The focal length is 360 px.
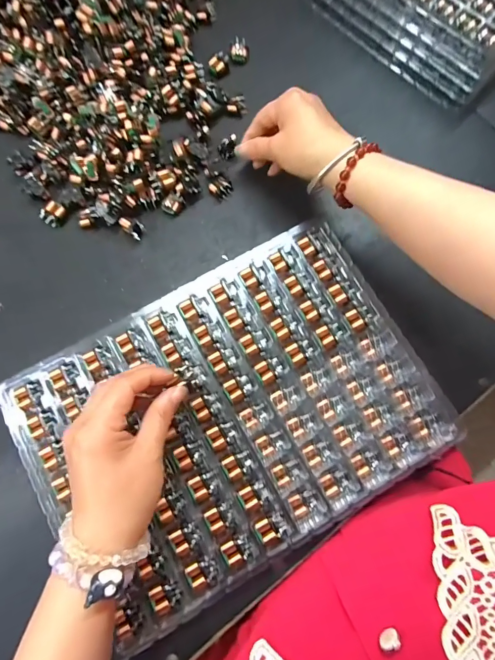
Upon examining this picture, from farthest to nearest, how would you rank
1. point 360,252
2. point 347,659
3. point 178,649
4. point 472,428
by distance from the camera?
point 472,428 > point 360,252 > point 178,649 > point 347,659

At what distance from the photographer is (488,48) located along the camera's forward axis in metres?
0.375

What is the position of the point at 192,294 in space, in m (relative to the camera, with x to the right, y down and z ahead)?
(-0.051, -0.032, 0.332)

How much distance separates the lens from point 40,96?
1.246ft

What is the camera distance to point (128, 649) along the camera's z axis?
27.0cm

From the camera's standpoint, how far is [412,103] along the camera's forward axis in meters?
0.422

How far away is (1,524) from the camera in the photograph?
1.042 feet

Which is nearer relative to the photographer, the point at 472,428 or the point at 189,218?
the point at 189,218

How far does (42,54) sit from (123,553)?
1.540ft

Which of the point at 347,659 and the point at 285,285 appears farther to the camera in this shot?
the point at 285,285

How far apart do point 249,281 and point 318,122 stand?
14.8 centimetres

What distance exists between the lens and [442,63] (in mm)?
401

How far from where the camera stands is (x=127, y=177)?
1.172ft

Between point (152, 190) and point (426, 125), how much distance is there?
1.067 ft

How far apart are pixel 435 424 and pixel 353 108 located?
1.190 ft

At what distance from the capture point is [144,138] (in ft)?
1.195

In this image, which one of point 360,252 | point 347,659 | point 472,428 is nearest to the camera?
point 347,659

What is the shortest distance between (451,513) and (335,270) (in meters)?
0.215

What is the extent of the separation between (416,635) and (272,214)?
0.351 m

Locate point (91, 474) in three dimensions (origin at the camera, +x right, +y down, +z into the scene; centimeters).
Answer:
(-9.3, 8.6, 21.6)

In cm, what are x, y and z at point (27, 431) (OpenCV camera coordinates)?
(-18.7, 8.6, 30.8)

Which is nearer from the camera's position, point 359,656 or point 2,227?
point 359,656

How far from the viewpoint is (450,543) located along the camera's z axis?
201 millimetres
